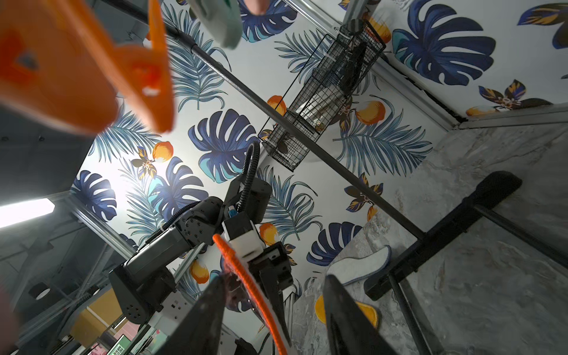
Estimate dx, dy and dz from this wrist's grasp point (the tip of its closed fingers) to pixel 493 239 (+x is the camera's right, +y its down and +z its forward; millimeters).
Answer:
(323, 41, 198)

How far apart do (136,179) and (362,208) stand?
2.707ft

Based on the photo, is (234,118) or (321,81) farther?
(234,118)

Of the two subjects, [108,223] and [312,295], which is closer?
[312,295]

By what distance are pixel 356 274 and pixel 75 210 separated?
3.352 ft

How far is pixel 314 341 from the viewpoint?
18.96 inches

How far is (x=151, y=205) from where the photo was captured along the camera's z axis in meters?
0.754

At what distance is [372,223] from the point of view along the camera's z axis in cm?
58.6

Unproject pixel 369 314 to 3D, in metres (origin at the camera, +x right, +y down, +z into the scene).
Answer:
(0.185, 0.257, 0.389)

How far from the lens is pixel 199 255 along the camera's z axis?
760 millimetres

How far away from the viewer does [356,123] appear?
631 mm

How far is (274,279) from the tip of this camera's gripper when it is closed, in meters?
0.184

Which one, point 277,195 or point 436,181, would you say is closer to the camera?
point 436,181

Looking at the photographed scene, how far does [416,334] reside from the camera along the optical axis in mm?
284

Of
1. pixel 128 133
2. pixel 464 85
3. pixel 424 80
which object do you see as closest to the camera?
pixel 464 85

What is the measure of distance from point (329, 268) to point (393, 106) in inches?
20.21

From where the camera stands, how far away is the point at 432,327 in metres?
0.289

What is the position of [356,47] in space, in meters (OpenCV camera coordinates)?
(0.192, -0.278, 0.468)

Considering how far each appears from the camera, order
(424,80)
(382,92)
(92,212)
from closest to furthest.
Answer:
(424,80), (382,92), (92,212)

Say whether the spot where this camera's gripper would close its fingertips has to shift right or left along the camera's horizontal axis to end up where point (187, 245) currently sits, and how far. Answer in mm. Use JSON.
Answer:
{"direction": "left", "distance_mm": 164}

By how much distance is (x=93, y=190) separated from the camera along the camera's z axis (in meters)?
0.777

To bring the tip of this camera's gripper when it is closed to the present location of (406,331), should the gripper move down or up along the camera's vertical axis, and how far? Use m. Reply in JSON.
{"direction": "down", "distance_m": 0.185}

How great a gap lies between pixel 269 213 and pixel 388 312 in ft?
1.417

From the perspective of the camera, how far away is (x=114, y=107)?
4.05 inches

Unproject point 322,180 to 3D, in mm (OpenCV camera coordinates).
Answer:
(158, 22, 675)

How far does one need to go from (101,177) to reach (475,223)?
3.598 ft

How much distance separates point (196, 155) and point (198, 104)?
16.1 centimetres
